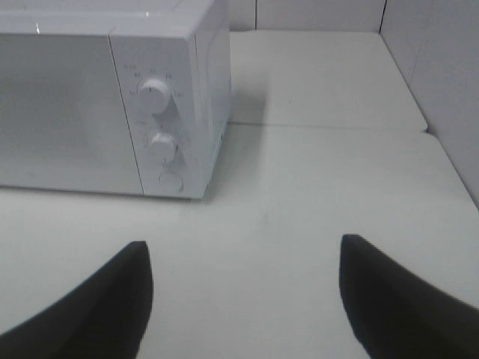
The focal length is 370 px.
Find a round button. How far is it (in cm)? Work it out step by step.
Position in the image: (153, 91)
Edges: (154, 78), (154, 113)
Apparent size = 113 - 78 = 35 px
Actual size ≈ 4.1 cm
Depth = focal length * actual size / apparent size = 370 * 4.1 / 35 = 43.3 cm
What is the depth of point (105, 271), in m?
0.093
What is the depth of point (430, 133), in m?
0.725
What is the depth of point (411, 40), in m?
0.861
